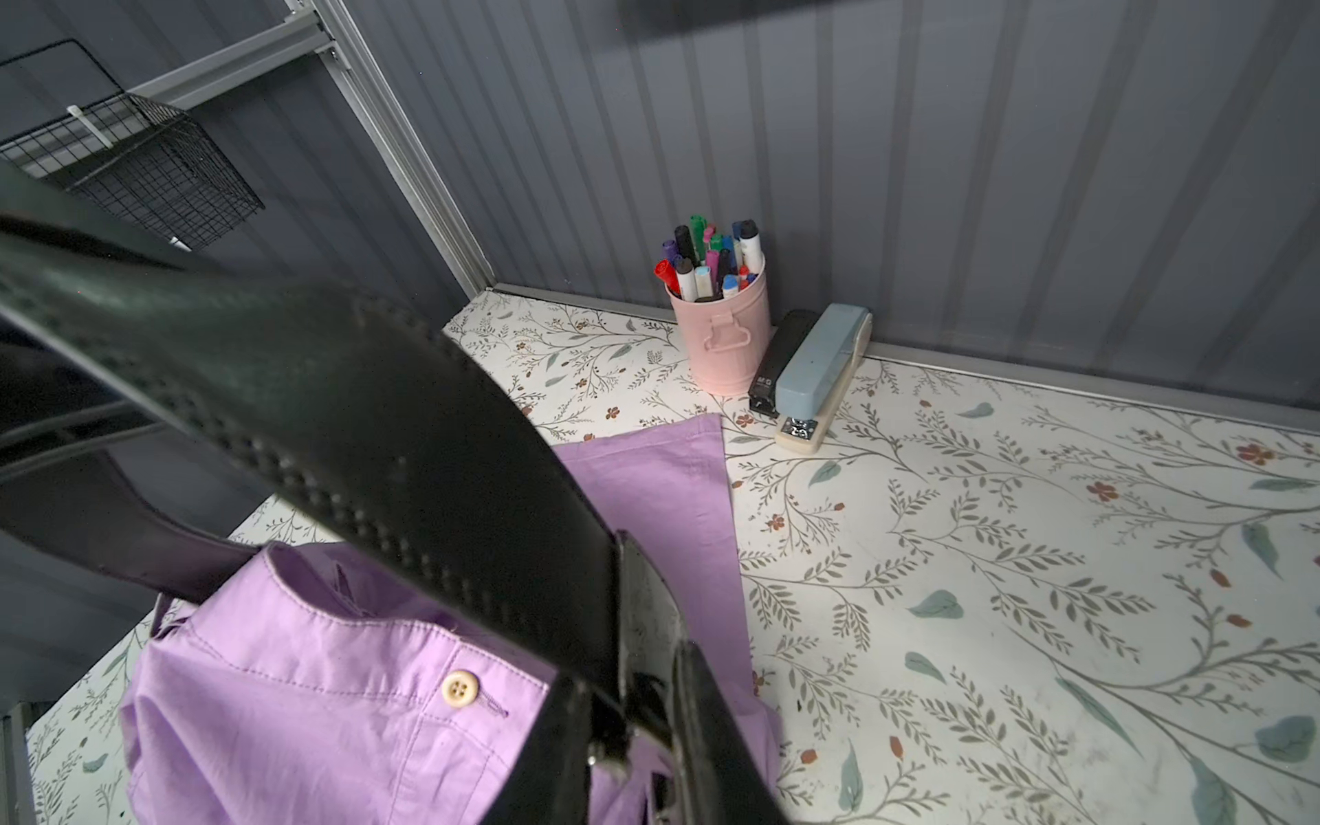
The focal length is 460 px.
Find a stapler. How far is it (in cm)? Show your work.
Pixel: (813, 379)
Opposite edges: (782, 445), (851, 305)
Size in the image = sqrt((851 - 782)^2 + (445 - 305)^2) = 156 px
Real size ≈ 14.1 cm
Distance from the camera = focal length * real size / size in the image = 460 * 14.1 / 156 = 41.6 cm
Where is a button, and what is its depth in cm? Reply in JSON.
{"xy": [460, 685], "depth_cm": 20.8}
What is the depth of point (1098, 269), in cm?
34.5
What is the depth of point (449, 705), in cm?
20.6
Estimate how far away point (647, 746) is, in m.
0.07
